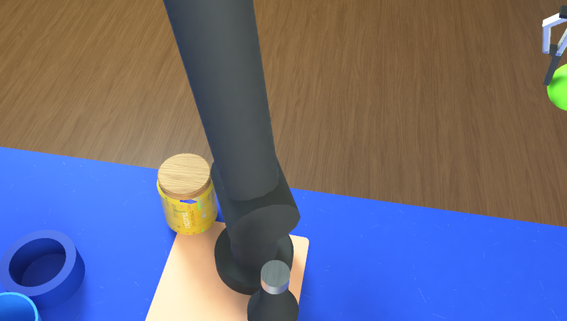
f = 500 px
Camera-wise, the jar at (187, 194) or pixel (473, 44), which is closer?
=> The jar at (187, 194) is nearer the lens.
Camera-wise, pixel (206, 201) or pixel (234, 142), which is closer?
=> Pixel (234, 142) is nearer the lens.
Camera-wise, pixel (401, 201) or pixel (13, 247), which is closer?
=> Pixel (13, 247) is nearer the lens.
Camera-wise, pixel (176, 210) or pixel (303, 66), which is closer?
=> Pixel (176, 210) is nearer the lens.
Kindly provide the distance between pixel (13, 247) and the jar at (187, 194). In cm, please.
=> Estimated: 26.3 centimeters.
